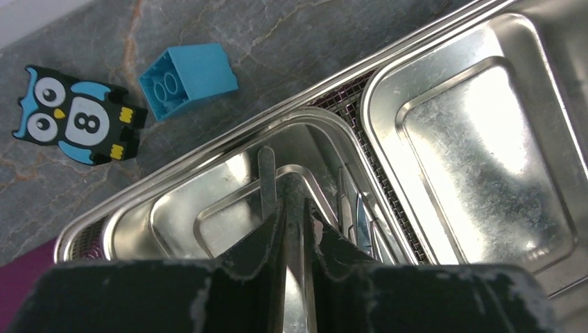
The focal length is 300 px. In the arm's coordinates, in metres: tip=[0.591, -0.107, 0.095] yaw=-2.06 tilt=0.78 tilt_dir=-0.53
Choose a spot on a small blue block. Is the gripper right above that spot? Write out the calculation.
Small blue block: at (188, 75)
Where the gripper would land: (291, 183)
Offset right in the image ≈ -0.060 m
Offset up in the image ≈ 0.069 m
Image right, in the arm's axes = (cos(yaw), sin(yaw)) = (cos(-2.06), sin(-2.06)) = (-0.470, -0.883)
Image up, in the arm's axes = (-sin(yaw), cos(yaw)) = (0.883, -0.470)
Move = offset right × image right + offset up × image up = -0.060 × (-0.470, -0.883) + 0.069 × (0.883, -0.470) = (0.089, 0.021) m
New position = tip + move = (0.591, -0.107) + (0.089, 0.021) = (0.680, -0.086) m
Distance to move = √(0.089² + 0.021²) = 0.091 m
Lined up (within 0.02 m)? 0.091 ≥ 0.02, so no
